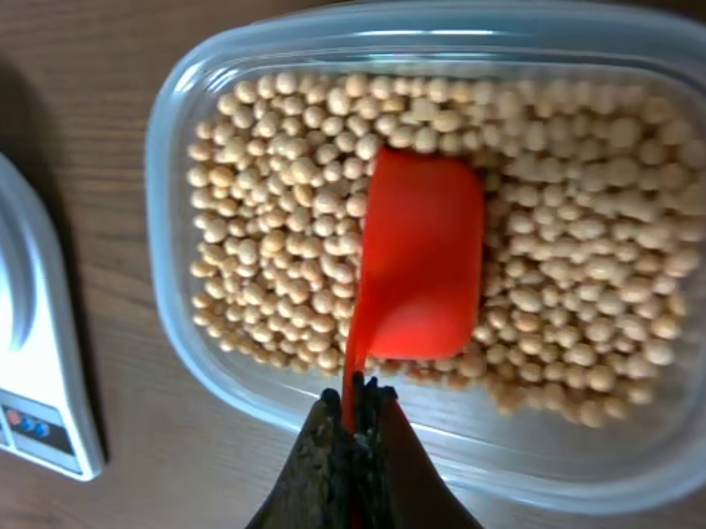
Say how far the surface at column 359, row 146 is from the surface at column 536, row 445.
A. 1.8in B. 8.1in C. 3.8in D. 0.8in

C.

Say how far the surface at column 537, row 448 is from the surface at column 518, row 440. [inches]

0.2in.

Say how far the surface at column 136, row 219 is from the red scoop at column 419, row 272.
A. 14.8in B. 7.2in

B.

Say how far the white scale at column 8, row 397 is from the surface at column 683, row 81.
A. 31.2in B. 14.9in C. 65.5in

B.

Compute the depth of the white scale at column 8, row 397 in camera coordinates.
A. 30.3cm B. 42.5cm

A.

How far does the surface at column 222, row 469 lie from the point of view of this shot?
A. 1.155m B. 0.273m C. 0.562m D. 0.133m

B.

